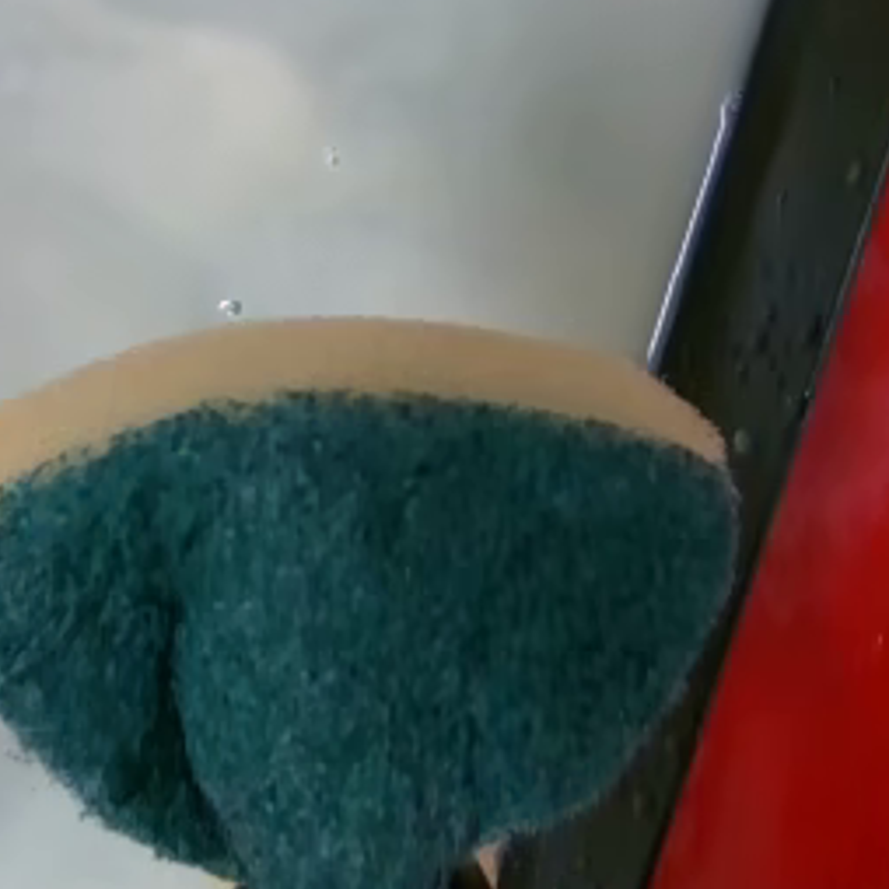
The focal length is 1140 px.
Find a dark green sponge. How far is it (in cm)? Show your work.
Location: (323, 617)
Edges: (110, 822), (500, 406)
Apparent span = √((500 - 110)² + (822 - 406)²) = 570 px
Physical span ≈ 4.0 cm
Depth = focal length × physical span / apparent span = 1140 × 4.0 / 570 = 8.0 cm
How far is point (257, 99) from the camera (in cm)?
16.1
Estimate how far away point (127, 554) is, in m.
0.07
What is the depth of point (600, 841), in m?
0.15
